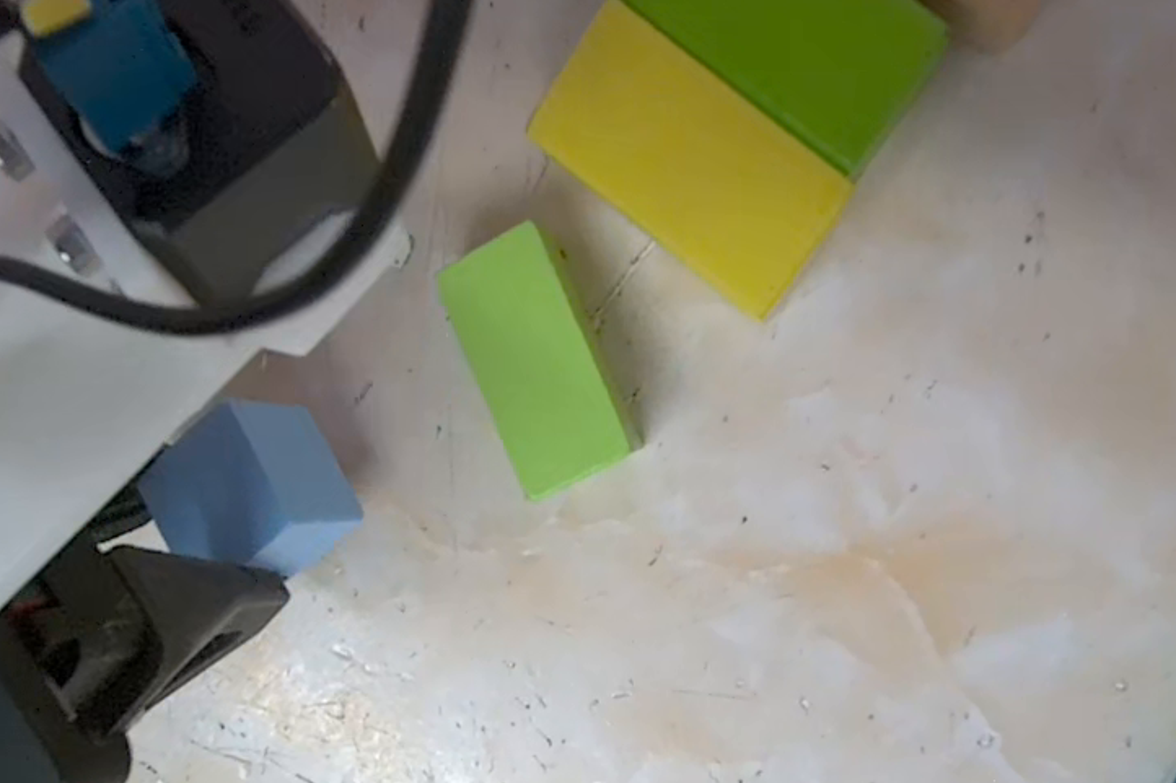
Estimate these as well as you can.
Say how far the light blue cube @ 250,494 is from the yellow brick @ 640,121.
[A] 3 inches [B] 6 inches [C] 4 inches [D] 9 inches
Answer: [C]
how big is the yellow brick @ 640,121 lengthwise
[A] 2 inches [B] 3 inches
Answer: [A]
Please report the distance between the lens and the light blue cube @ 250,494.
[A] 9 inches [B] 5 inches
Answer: [A]
